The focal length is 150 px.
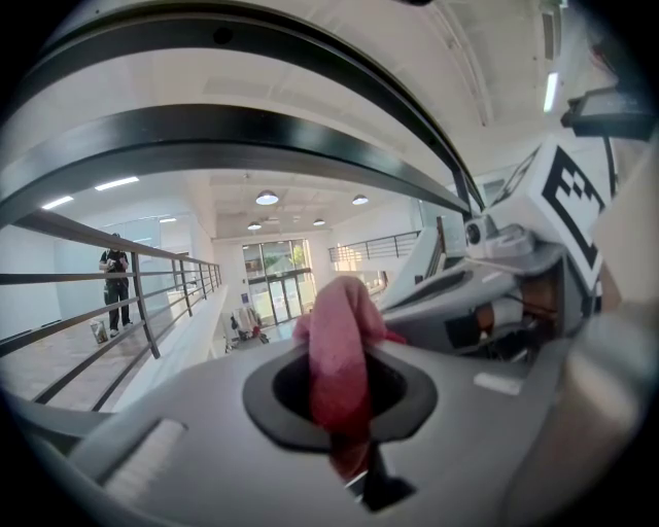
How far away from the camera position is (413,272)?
2.968m

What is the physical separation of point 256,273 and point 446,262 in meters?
7.238

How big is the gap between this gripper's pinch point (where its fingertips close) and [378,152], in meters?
0.166

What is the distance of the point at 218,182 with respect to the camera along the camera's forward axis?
11.367ft

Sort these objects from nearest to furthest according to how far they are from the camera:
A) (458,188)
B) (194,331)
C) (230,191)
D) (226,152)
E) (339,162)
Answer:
(226,152), (339,162), (458,188), (194,331), (230,191)

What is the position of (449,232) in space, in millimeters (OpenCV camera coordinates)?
(3728, -814, 4209)

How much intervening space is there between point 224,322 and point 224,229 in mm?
3933

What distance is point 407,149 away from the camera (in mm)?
3373

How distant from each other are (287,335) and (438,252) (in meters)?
6.183

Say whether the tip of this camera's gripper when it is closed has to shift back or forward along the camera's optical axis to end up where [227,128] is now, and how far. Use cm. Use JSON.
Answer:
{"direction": "back", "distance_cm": 4.8}

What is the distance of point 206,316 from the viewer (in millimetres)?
1983

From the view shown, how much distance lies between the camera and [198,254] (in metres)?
3.331

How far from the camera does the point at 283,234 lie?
7.093 metres

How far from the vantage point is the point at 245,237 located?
6140 millimetres

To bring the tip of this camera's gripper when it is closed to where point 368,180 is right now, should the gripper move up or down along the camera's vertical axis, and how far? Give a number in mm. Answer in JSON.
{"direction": "up", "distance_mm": 135}

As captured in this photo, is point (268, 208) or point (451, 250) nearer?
point (451, 250)

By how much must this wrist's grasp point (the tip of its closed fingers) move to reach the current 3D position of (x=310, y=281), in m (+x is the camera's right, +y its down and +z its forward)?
(-1.087, 1.147, 7.584)

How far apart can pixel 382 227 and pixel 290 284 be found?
495.6 centimetres

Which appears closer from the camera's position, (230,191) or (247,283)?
(230,191)

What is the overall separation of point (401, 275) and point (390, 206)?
11.748 ft

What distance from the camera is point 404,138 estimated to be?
2.971m

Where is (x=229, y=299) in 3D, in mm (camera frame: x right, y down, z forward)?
(-4327, 1745, 5726)

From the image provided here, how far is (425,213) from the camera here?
475.0 centimetres

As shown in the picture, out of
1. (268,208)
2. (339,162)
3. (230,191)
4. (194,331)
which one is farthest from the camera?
(268,208)

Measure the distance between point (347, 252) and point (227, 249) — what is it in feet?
17.338

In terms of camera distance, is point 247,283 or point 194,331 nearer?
point 194,331

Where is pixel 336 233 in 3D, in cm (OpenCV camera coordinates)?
(20.8, -120.0, 746.6)
